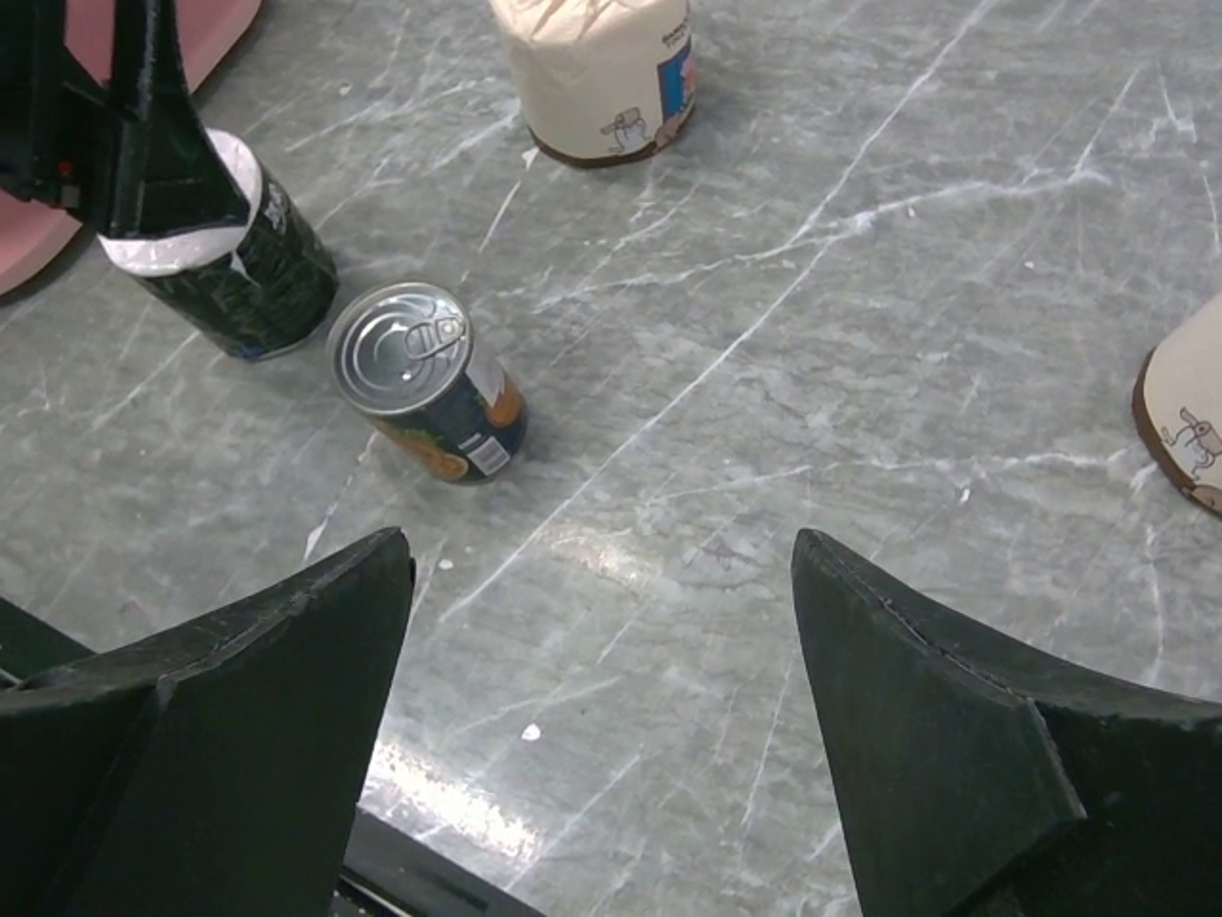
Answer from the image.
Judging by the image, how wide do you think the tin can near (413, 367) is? I'd say 66 millimetres.
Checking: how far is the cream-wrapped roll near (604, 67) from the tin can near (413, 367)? Approximately 219 millimetres.
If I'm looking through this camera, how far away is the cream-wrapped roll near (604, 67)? The camera is 436 millimetres from the cream-wrapped roll near (604, 67).
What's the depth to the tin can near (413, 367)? Its depth is about 359 millimetres.
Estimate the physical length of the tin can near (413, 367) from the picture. I'd put the tin can near (413, 367) at 122 millimetres.
